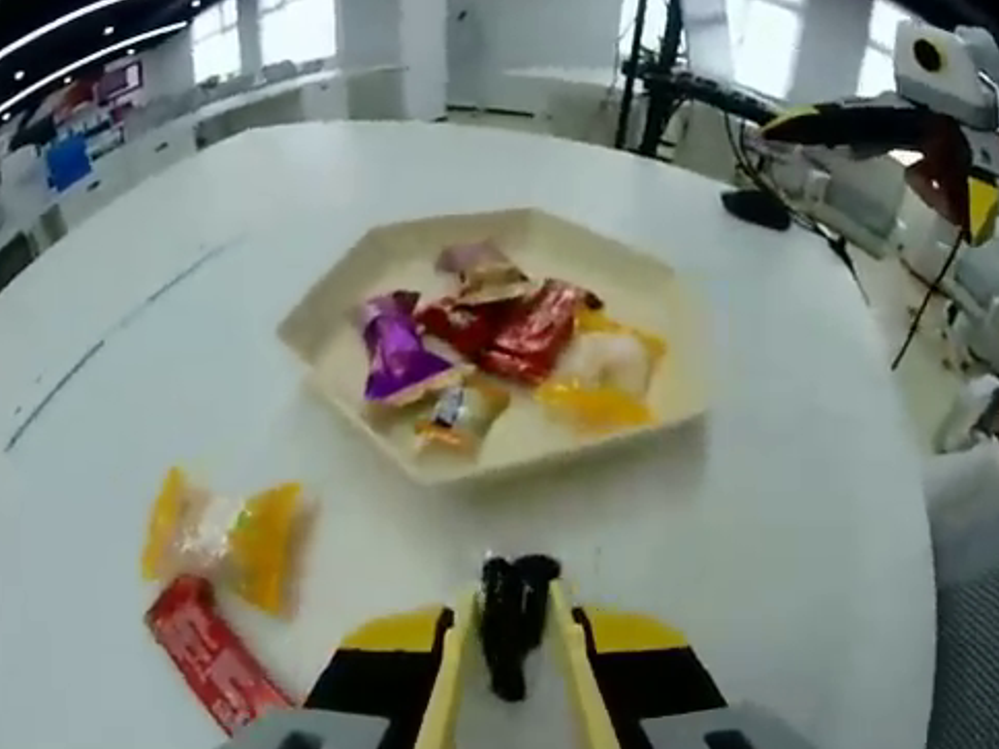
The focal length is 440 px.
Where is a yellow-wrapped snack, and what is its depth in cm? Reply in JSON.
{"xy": [595, 391], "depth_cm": 18.2}
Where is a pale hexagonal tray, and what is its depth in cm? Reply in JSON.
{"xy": [395, 256], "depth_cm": 25.9}
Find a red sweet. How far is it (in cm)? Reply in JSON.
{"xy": [223, 675], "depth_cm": 10.1}
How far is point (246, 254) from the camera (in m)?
0.30
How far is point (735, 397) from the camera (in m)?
0.22
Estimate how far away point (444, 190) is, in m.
0.38
